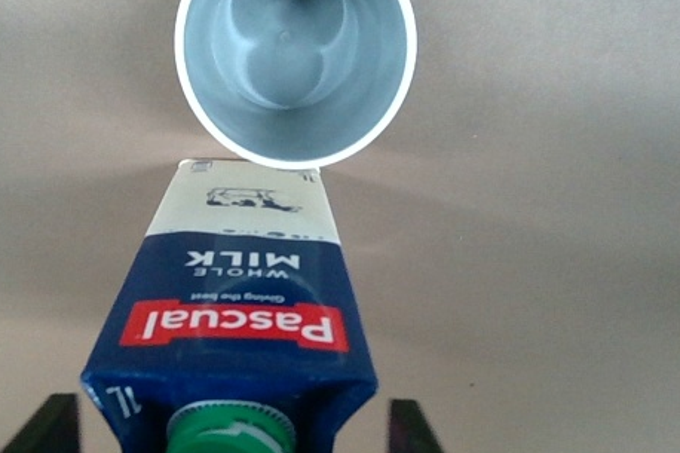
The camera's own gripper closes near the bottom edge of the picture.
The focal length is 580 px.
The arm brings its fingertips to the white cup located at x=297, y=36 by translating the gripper 23 mm to the right, 140 mm up and 128 mm forward.
